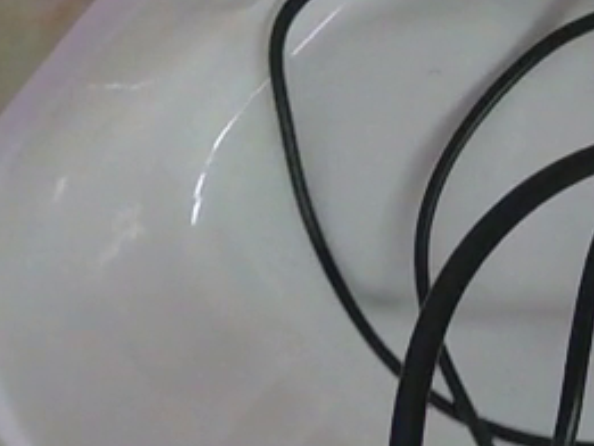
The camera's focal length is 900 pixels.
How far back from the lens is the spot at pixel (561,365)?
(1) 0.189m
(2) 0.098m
(1) 0.189m

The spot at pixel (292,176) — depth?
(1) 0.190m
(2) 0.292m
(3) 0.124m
(1) 0.190m

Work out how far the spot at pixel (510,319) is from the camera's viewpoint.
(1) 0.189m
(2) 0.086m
(1) 0.189m

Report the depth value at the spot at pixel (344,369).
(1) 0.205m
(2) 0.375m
(1) 0.205m

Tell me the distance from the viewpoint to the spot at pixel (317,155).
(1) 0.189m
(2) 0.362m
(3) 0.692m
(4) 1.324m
(1) 0.189m

